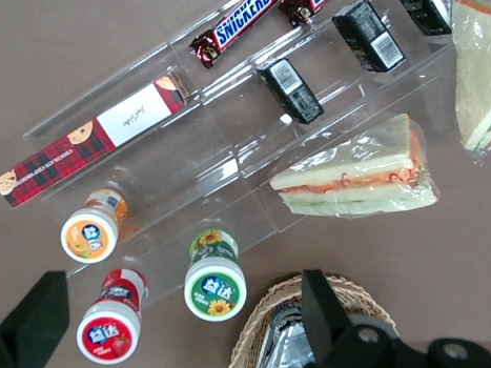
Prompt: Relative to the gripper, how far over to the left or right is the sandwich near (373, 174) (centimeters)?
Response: It comes to 13.9 cm right.

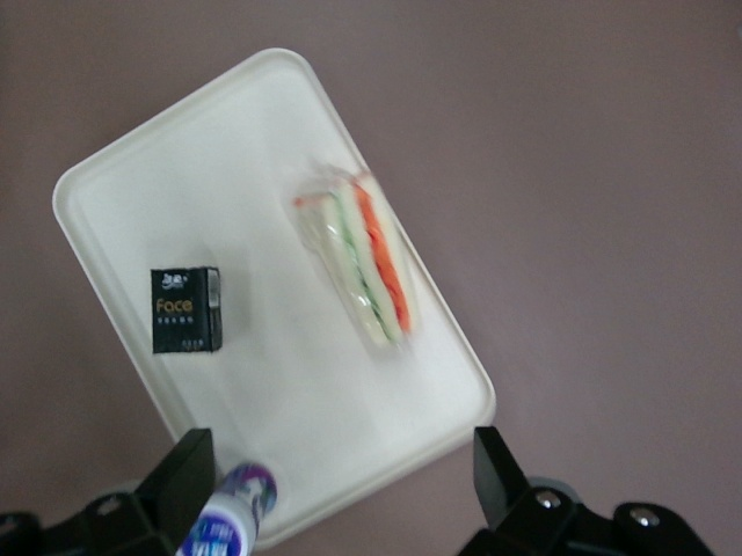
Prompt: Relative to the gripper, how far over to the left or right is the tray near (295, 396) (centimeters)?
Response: It comes to 6.3 cm left.

